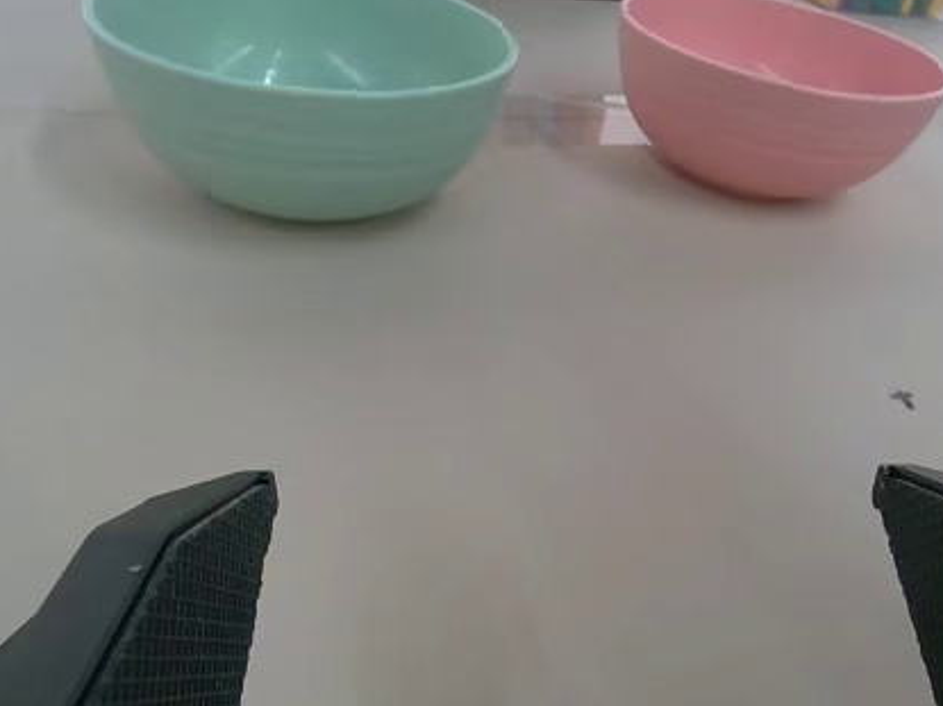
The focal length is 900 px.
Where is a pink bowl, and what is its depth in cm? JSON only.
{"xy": [771, 98], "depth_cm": 31.8}
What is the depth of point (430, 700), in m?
0.166
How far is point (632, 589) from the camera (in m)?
0.194
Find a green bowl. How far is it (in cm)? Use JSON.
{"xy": [298, 135], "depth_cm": 26.2}
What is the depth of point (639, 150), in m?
0.396
